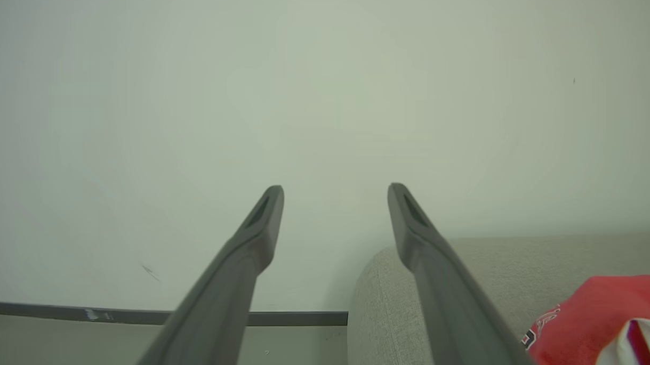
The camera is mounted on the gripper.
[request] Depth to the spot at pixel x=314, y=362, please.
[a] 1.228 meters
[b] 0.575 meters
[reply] b
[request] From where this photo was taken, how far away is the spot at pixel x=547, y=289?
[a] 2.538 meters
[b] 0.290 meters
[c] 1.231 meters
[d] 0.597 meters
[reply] b
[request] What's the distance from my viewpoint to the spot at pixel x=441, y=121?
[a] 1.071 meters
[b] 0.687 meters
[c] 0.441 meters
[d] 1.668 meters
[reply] c
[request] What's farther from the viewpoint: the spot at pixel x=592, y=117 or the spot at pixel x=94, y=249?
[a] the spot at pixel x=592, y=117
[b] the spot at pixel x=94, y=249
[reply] b
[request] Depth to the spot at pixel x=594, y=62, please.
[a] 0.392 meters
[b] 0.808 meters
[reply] a
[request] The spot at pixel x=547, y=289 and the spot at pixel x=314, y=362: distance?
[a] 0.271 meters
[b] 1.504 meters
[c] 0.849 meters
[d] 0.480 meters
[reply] d
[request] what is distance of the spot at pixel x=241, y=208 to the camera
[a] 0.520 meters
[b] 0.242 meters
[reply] a
